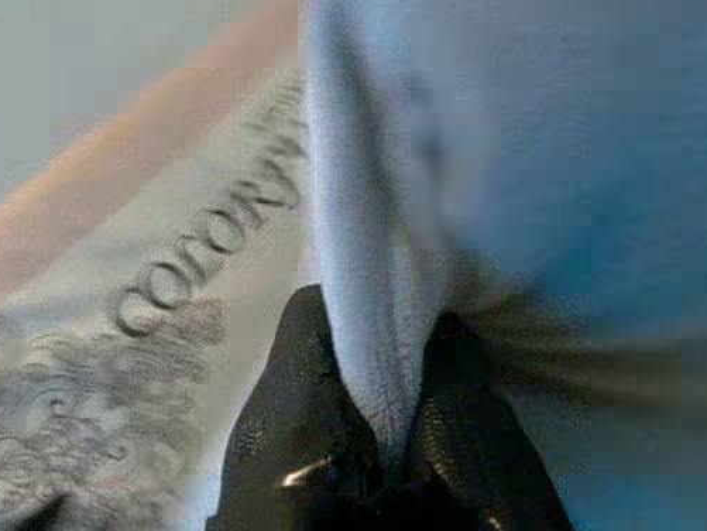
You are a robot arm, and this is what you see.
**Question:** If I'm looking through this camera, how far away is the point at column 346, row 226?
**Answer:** 69 mm.

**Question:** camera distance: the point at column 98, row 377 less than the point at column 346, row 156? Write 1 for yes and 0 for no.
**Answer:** 0

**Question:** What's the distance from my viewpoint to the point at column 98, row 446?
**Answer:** 572 mm.

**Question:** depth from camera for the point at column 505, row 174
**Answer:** 65 mm.

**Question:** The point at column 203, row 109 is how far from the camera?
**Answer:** 748 mm.

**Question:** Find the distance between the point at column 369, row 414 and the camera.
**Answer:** 64 mm.

